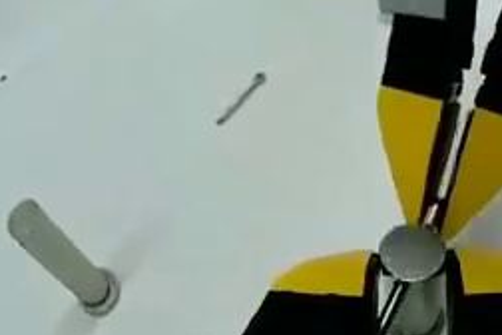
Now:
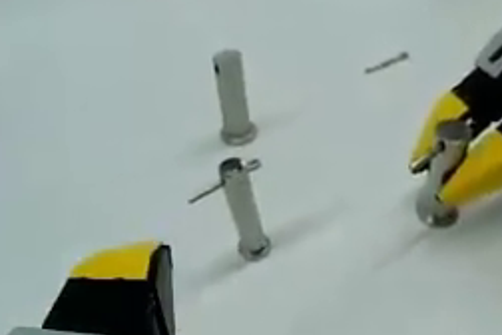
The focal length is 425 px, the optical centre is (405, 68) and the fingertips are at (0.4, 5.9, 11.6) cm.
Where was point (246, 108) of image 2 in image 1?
[87, 261]
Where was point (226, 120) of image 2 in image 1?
[72, 287]
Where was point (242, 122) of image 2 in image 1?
[93, 282]
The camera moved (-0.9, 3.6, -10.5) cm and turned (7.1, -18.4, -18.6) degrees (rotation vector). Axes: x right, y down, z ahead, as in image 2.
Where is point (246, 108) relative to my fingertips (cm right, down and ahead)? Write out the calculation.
Match in image 1: (87, 261)
Lens distortion: too large to triangulate
Depth by eye ≈ 27.5 cm
Right of the camera ≈ -10.9 cm
Down from the camera ≈ 2.8 cm
From the fingertips = (right, down, depth) − fingertips = (-10.9, 2.8, 27.5) − (0.4, 5.9, 11.6) = (-11.3, -3.1, 15.9) cm
Between the fingers? no
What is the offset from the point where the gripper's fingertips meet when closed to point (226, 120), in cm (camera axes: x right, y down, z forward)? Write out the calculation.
Match in image 1: (72, 287)
Lens distortion: too large to triangulate
Depth by eye ≈ 27.0 cm
Right of the camera ≈ -12.2 cm
Down from the camera ≈ 3.6 cm
From the fingertips = (right, down, depth) − fingertips = (-12.2, 3.6, 27.0) − (0.4, 5.9, 11.6) = (-12.6, -2.3, 15.4) cm
Between the fingers? no
